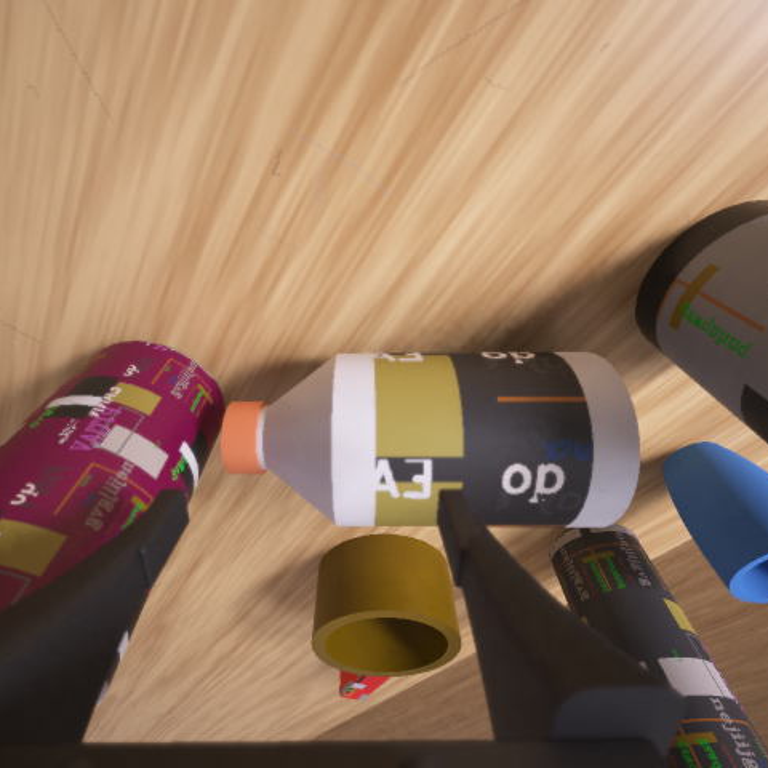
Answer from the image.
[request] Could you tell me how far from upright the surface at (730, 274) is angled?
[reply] ~0 deg.
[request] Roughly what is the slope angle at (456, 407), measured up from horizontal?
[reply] ~59 deg.
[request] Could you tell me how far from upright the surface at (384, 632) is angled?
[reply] ~0 deg.
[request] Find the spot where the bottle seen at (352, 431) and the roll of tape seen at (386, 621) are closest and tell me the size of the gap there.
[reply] ~0.082 metres.
